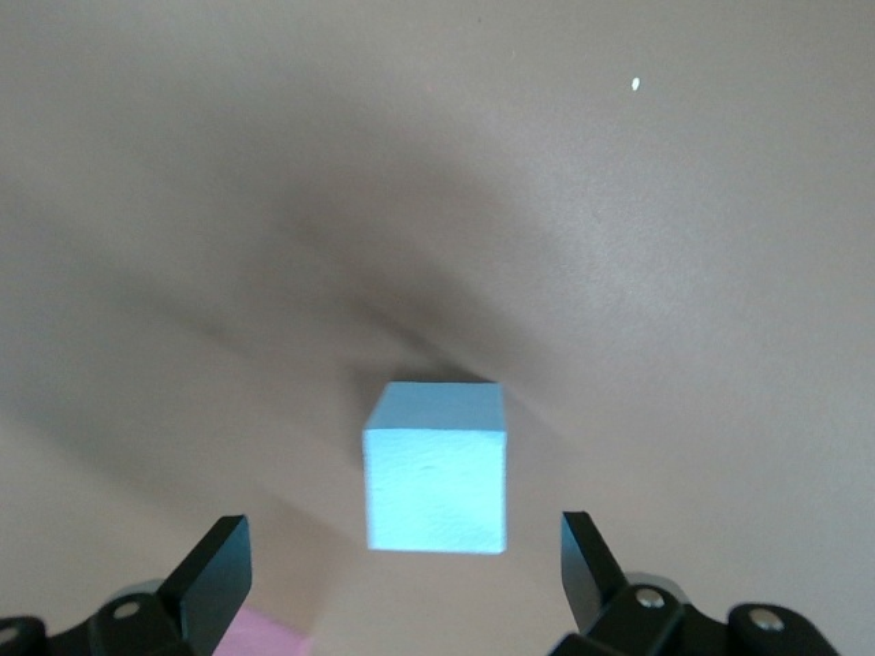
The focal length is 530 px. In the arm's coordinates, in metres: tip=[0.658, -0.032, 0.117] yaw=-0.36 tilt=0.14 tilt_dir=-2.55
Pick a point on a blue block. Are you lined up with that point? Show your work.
Blue block: pixel (435, 436)
Spot straight below the gripper: (425, 437)
Gap right in the picture ≈ 0.004 m
Gap up in the picture ≈ 0.000 m
Picture right, in the arm's axes = (cos(yaw), sin(yaw)) = (cos(-0.36), sin(-0.36)) = (0.936, -0.352)
Picture up, in the arm's axes = (-sin(yaw), cos(yaw)) = (0.352, 0.936)
Move = gap right * picture right + gap up * picture up = 0.004 * (0.936, -0.352) + 0.000 * (0.352, 0.936) = (0.004, -0.001) m
New position = tip + move = (0.658, -0.032) + (0.004, -0.001) = (0.662, -0.033) m
Length of the move = sqrt(0.004^2 + (-0.001)^2) = 0.004 m
Lined up (within 0.02 m)? 0.004 < 0.02, so yes
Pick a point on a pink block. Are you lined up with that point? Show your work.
Pink block: pixel (253, 634)
Spot straight below the gripper: (425, 437)
Gap right in the picture ≈ -0.109 m
Gap up in the picture ≈ -0.149 m
Picture right, in the arm's axes = (cos(yaw), sin(yaw)) = (cos(-0.36), sin(-0.36)) = (0.936, -0.352)
Picture up, in the arm's axes = (-sin(yaw), cos(yaw)) = (0.352, 0.936)
Move = gap right * picture right + gap up * picture up = -0.109 * (0.936, -0.352) + (-0.149) * (0.352, 0.936) = (-0.154, -0.101) m
New position = tip + move = (0.658, -0.032) + (-0.154, -0.101) = (0.504, -0.133) m
Length of the move = sqrt((-0.154)^2 + (-0.101)^2) = 0.184 m
Lined up (within 0.02 m)? 0.184 >= 0.02, so no
